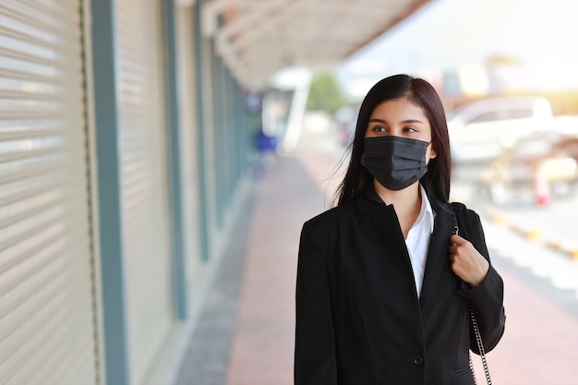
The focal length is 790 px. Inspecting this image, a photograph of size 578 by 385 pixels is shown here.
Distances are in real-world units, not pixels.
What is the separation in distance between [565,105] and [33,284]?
28222 mm

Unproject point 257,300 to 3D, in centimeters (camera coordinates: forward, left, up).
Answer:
(619, 25, -85)

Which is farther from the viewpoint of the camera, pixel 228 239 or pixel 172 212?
pixel 228 239

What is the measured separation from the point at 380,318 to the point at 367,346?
7 centimetres

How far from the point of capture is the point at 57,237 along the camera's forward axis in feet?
8.18

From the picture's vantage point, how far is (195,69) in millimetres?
7031

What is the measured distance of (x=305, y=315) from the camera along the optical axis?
66.7 inches

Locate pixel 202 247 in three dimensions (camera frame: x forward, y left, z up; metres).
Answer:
(7.27, 0.80, -0.51)

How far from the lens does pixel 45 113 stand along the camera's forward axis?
7.85 feet

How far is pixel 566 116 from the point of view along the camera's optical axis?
24.1 metres

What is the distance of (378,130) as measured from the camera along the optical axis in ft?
5.61

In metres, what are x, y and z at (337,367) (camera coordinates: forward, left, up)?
(1.69, -0.10, -0.38)

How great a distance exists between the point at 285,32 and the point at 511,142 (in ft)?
20.9

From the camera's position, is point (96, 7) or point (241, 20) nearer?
point (96, 7)

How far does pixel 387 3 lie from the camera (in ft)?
37.2

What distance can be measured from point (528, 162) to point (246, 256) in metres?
8.34

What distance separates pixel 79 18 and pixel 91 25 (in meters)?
0.10

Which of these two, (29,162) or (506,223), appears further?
(506,223)

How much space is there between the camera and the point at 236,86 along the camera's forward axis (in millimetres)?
16078

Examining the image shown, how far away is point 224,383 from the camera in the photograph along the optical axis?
13.7 ft

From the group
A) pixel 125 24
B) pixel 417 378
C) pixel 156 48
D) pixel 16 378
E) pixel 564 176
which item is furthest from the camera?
pixel 564 176

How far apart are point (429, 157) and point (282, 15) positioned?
30.2 feet

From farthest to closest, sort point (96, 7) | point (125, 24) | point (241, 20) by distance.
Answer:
point (241, 20), point (125, 24), point (96, 7)
